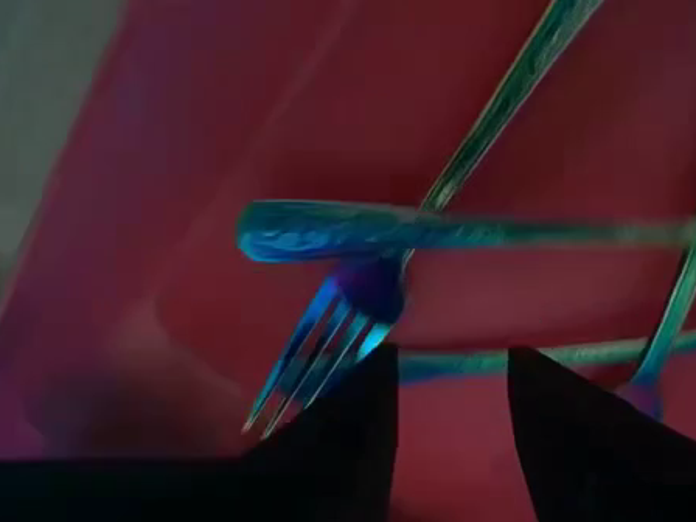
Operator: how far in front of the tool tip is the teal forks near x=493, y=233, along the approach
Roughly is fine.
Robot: approx. 4 centimeters
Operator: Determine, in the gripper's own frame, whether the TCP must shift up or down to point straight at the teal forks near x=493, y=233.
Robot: up
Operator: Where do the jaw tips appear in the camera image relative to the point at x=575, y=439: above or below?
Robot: above
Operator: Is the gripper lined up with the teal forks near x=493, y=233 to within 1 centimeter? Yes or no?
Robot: no
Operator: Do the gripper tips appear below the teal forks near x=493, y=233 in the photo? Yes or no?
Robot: yes
